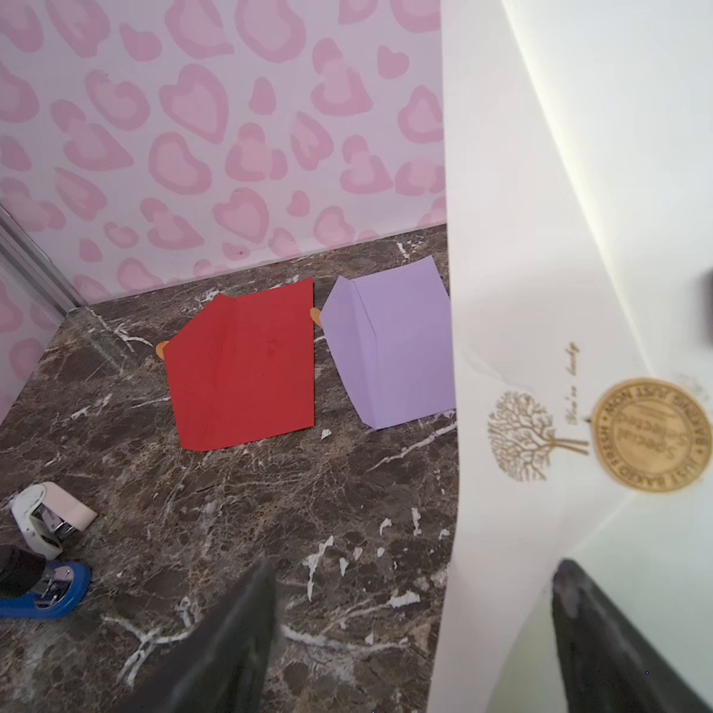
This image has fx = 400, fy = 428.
lateral correction for the stickered purple envelope at (385, 315)	Left
the stickered purple envelope at (385, 315) along-axis distance ahead of gripper	14.4 inches
